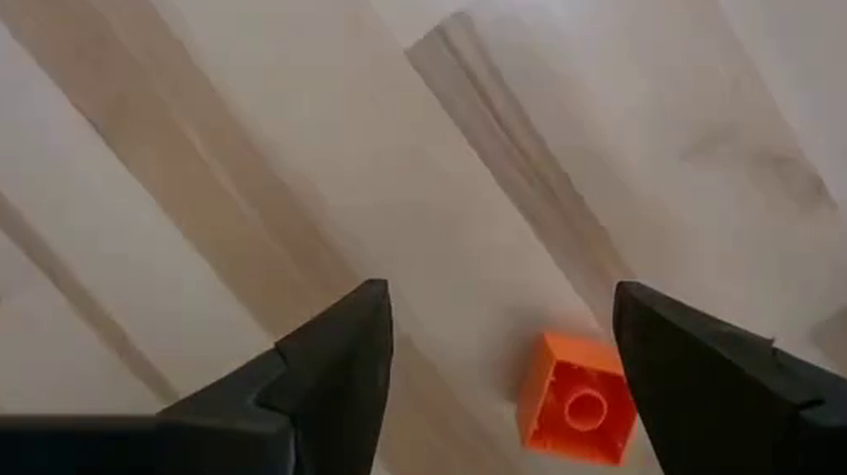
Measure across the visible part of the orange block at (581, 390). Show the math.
True span ≈ 3.6 cm
Edges: (567, 455), (592, 341)
Span in the image = √((592 - 567)² + (455 - 341)²) = 117 px
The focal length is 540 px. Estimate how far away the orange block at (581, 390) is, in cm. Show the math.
Distance from the camera = focal length × true span / span in the image = 540 × 3.6 / 117 = 16.6 cm
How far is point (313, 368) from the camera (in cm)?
6.9
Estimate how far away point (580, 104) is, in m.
0.168
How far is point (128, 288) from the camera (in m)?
0.172
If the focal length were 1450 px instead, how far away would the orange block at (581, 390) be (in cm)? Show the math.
Distance from the camera = focal length × true span / span in the image = 1450 × 3.6 / 117 = 44.6 cm
